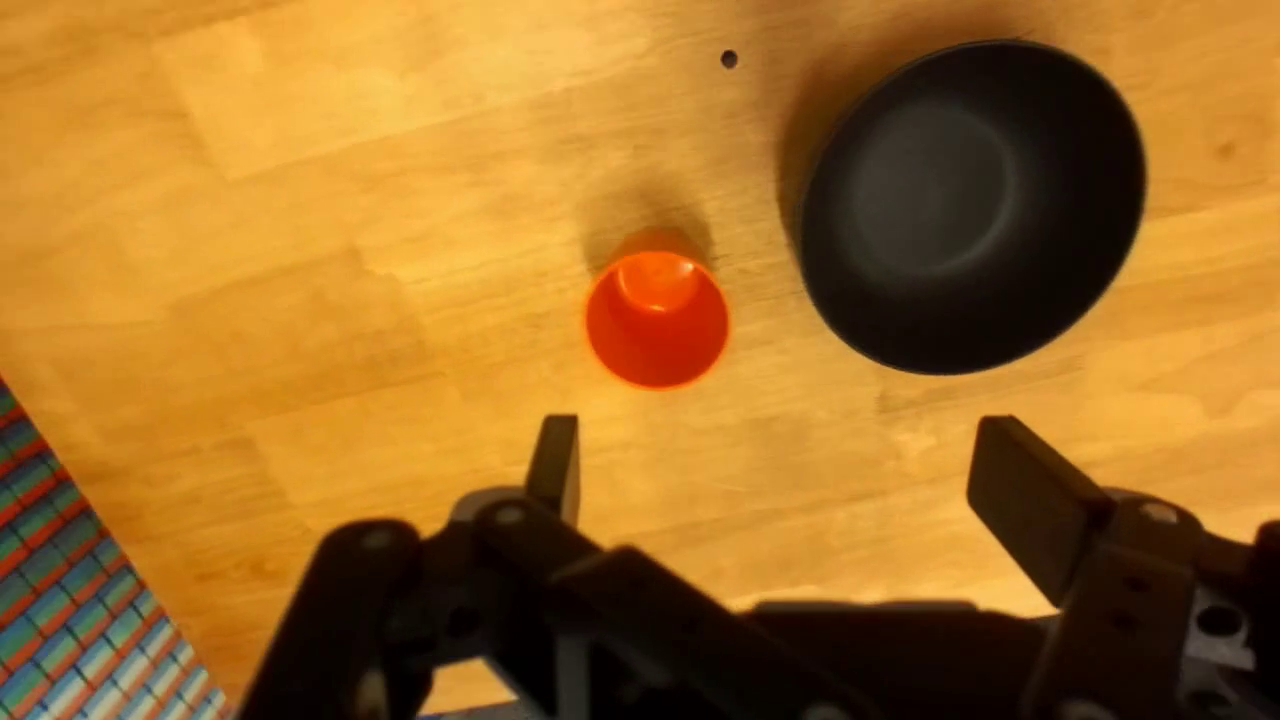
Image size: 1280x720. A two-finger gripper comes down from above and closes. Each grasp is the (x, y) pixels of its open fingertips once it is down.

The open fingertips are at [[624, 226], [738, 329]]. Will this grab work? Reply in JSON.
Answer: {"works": true}

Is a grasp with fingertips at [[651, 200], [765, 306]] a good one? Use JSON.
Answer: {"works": false, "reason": "slips"}

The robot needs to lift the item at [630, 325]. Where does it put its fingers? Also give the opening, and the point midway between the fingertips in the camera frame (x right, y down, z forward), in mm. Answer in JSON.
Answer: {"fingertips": [[586, 267], [733, 274]], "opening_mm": 90, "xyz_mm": [11, -57, 449]}

